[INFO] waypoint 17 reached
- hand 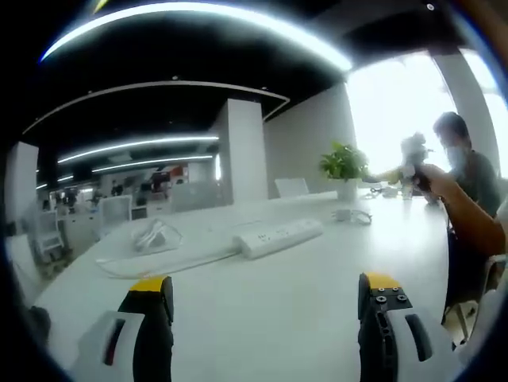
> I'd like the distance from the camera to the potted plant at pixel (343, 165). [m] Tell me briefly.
0.84 meters.
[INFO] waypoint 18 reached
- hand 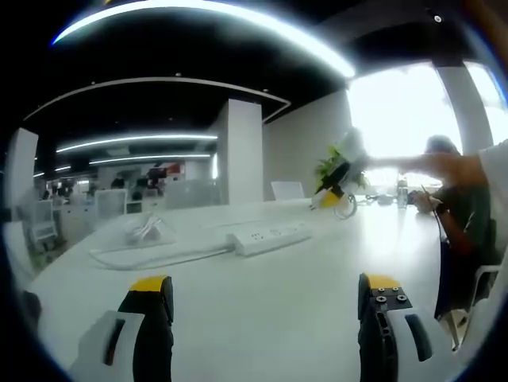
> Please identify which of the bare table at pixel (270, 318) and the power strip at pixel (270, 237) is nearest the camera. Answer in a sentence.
That would be the bare table.
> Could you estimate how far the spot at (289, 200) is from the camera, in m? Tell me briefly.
1.24 meters.
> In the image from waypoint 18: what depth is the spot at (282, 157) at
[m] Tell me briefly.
About 3.36 meters.
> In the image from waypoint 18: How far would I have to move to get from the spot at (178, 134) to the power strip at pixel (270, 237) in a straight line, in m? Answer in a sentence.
I get 4.32 meters.
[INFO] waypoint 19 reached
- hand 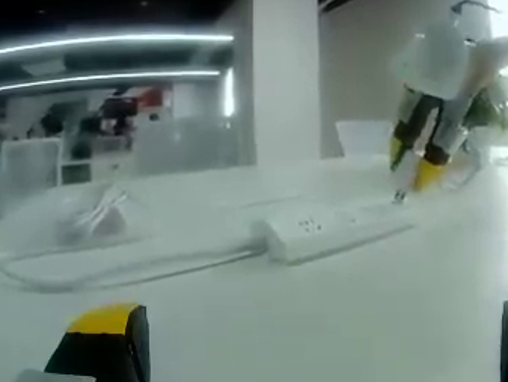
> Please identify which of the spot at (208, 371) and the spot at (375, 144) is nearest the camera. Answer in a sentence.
The closer one is the spot at (208, 371).
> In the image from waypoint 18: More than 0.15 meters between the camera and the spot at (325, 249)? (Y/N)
Y
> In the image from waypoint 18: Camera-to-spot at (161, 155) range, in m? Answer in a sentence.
I'd estimate 3.77 meters.
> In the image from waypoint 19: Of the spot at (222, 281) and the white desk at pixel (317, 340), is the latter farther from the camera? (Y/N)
N
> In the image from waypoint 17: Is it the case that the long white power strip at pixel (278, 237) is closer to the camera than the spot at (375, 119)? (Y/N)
Y
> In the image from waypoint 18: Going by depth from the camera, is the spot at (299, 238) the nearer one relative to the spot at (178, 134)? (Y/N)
Y
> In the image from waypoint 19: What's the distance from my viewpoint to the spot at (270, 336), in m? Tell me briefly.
Roughly 0.19 meters.
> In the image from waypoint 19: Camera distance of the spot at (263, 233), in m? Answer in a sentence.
Its depth is about 0.34 meters.
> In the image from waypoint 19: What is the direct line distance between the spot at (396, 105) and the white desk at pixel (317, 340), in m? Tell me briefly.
About 2.94 meters.
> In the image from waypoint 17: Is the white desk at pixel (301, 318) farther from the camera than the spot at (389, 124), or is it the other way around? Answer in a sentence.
The spot at (389, 124) lies farther out.
